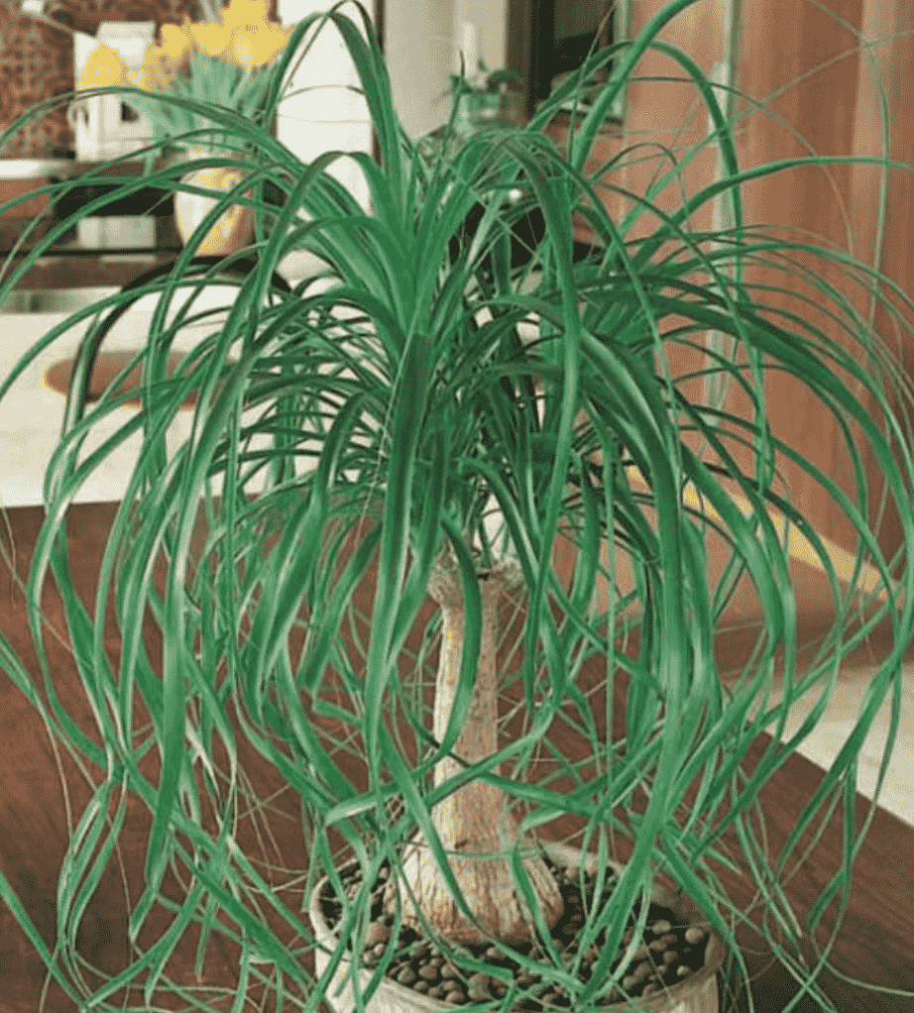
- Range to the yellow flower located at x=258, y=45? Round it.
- Approximately 385 cm.
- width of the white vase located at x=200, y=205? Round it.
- 14 cm or so.
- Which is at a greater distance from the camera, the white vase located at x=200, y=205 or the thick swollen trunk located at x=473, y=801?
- It's the white vase.
